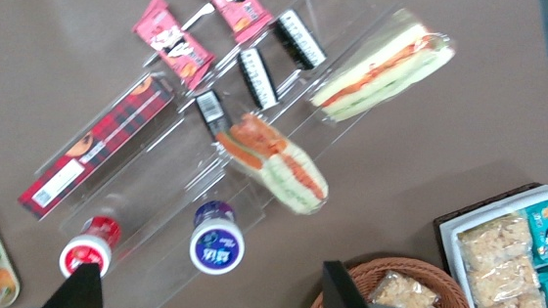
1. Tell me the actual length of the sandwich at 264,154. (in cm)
Around 14.1 cm, longest side.
